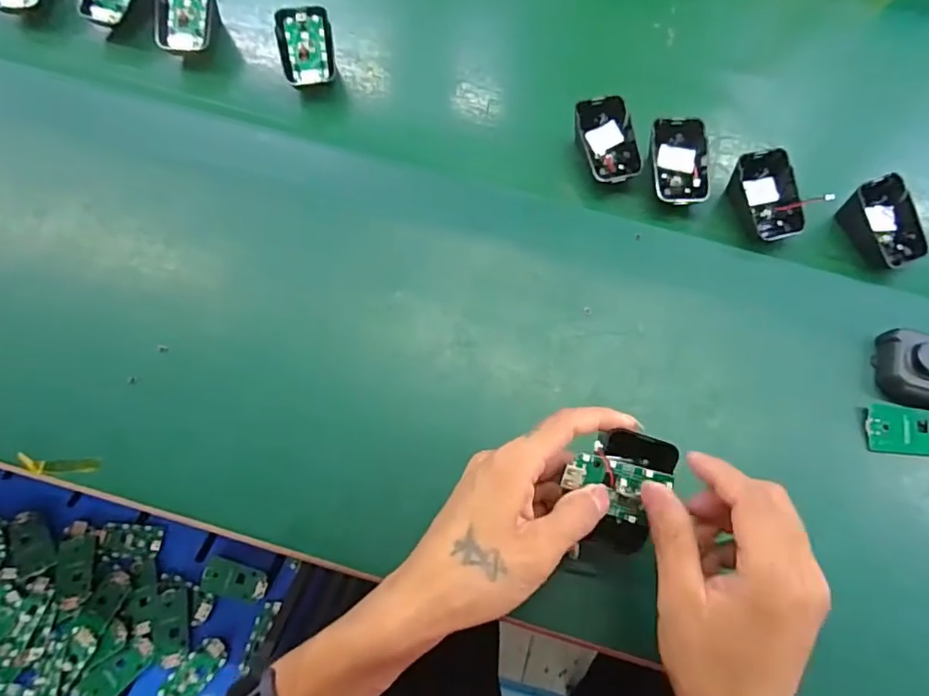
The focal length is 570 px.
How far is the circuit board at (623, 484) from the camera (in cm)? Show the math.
Endpoints: (576, 455), (670, 488)
Physical size ≈ 5.5 cm
Apparent size = √((670 − 576)² + (488 − 455)²) = 100 px
Depth = focal length × physical size ÷ apparent size = 570 × 5.5 ÷ 100 = 31.4 cm
